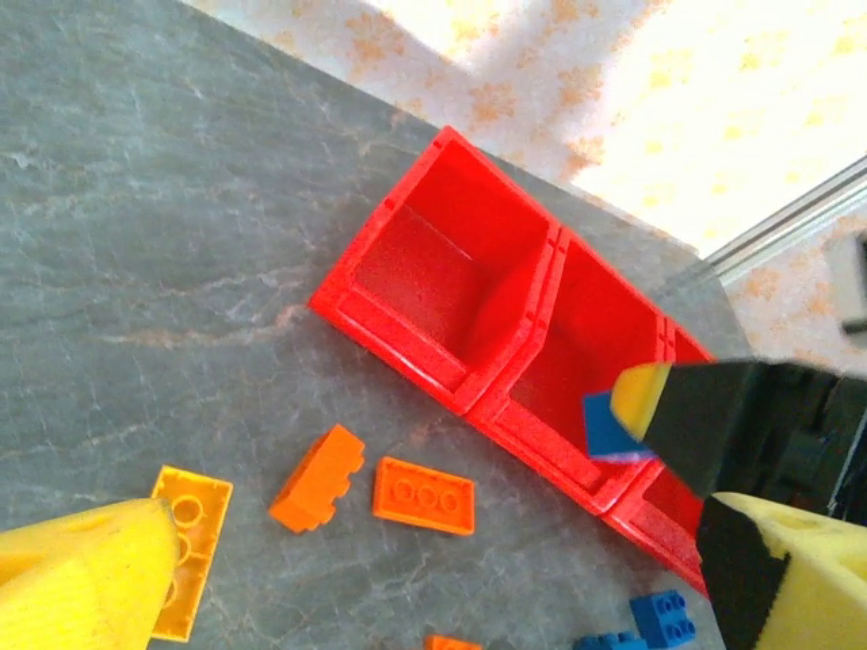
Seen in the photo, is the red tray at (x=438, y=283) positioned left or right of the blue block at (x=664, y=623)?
left
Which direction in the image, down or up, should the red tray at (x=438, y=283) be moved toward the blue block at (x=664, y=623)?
down
